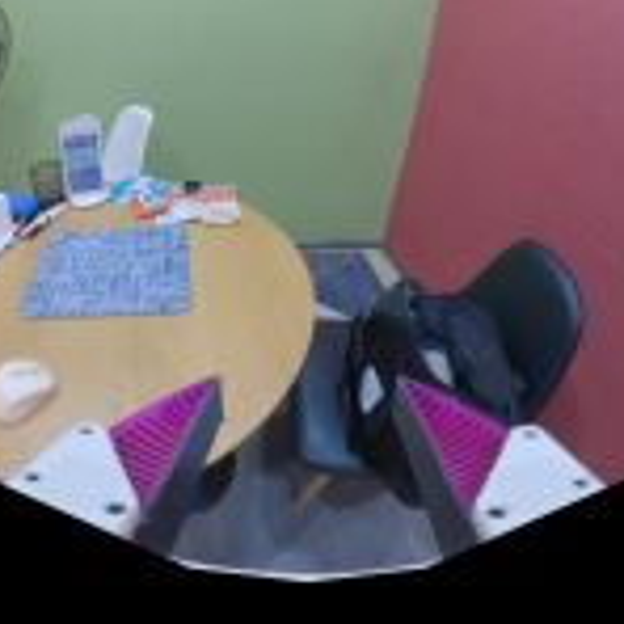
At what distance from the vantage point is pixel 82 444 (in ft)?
0.297

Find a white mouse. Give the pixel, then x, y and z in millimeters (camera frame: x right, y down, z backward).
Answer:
[23, 390], at (-352, 117, -342)

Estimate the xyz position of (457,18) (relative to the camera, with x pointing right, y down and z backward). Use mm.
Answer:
(653, -1231, -1123)

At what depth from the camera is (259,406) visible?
45.1 cm

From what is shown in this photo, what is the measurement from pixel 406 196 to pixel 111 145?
1419mm

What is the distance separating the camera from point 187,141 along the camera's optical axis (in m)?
1.412

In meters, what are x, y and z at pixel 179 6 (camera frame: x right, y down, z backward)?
(-0.527, -1.151, -0.985)

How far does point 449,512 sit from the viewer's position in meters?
0.088

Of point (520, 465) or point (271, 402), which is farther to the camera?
point (271, 402)

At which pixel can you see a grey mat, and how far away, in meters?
[111, 276], 0.564 meters

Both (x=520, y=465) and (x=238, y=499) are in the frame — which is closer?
(x=520, y=465)

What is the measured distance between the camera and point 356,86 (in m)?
1.431

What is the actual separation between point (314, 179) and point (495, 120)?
91.2cm

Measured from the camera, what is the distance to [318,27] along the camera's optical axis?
1198 mm

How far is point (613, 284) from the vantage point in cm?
79.7

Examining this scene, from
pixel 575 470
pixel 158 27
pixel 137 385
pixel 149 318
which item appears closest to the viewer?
pixel 575 470

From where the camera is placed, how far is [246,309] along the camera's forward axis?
0.571 meters

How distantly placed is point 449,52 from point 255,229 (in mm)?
1298

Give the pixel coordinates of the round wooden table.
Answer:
[196,347]

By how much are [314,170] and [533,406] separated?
143.3cm
